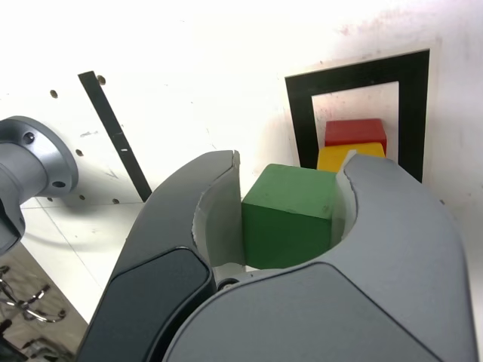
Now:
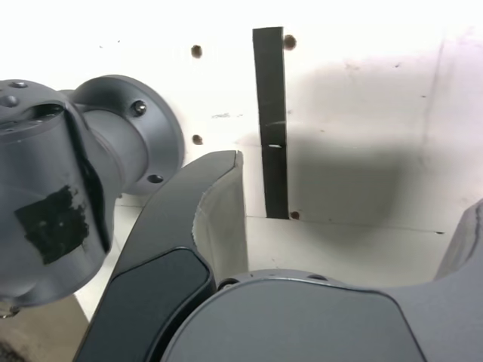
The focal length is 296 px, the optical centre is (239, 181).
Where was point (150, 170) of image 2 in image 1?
[52, 179]
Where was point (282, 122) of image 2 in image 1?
[121, 133]
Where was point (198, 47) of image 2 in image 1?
[54, 91]
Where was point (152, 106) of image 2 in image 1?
[39, 135]
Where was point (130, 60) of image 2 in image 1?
[20, 105]
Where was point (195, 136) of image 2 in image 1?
[76, 150]
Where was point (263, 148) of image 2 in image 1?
[118, 153]
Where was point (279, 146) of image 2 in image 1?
[127, 150]
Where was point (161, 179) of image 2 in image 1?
[64, 184]
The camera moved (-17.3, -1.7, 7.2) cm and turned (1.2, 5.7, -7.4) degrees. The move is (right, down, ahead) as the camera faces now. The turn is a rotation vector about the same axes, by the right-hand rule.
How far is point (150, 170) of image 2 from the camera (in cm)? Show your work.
Match in image 1: (52, 179)
Lens distortion: small
Corrected for the turn = (52, 179) rotated by (-1.2, -5.7, 7.4) degrees = (10, 157)
Shift in x = 10 - 150 = -140 px
Pixels from centre = 10 - 239 = -229 px
Depth = (focal length · move right - pixels from centre · move ahead) / shift = (296 · (-17.3) - (-229) · 7.2) / (-140) = (-5120.8 - (-1648.8)) / (-140) = -3472 / (-140) = 24.8 cm
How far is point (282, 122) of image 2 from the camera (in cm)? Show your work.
Match in image 1: (121, 133)
Lens distortion: small
Corrected for the turn = (121, 133) rotated by (-1.2, -5.7, 7.4) degrees = (93, 120)
Shift in x = 93 - 282 = -189 px
Pixels from centre = 93 - 239 = -146 px
Depth = (focal length · move right - pixels from centre · move ahead) / shift = (296 · (-17.3) - (-146) · 7.2) / (-189) = (-5120.8 - (-1051.2)) / (-189) = -4069.6 / (-189) = 21.5 cm
